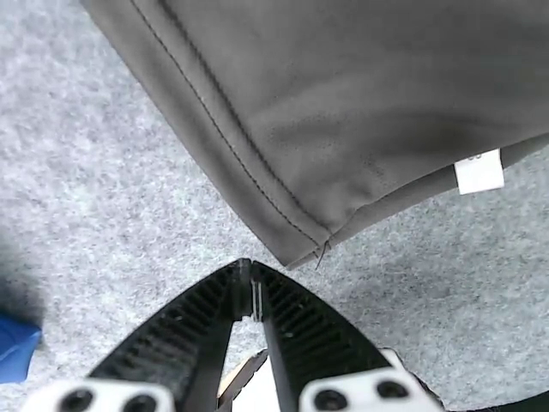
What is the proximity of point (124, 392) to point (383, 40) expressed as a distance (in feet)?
0.375

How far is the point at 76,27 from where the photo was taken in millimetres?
114

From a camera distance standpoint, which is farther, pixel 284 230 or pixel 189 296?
pixel 284 230

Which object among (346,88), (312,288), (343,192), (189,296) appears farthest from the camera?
(312,288)

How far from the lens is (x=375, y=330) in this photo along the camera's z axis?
0.189m

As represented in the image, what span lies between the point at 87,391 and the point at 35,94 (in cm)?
9.4

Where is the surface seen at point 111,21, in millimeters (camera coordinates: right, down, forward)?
(-44, -52, 113)

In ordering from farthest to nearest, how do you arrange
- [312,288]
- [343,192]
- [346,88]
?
1. [312,288]
2. [343,192]
3. [346,88]

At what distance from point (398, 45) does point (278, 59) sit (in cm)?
3.7

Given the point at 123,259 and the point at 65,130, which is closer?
the point at 65,130

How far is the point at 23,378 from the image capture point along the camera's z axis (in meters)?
0.179

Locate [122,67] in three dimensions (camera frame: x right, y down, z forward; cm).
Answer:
(-4.4, -4.1, 12.0)

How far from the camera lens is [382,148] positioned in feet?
0.453

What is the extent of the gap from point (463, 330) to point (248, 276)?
13.2cm

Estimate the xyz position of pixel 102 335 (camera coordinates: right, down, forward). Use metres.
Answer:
(-0.077, 0.062, 0.184)

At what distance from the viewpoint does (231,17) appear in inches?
4.48

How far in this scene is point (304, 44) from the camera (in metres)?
0.118

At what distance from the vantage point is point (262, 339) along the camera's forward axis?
0.186 metres

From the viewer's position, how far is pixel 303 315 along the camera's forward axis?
0.324 ft

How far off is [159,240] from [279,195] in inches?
2.03

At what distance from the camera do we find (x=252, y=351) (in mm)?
190

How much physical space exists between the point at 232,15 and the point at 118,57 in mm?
37
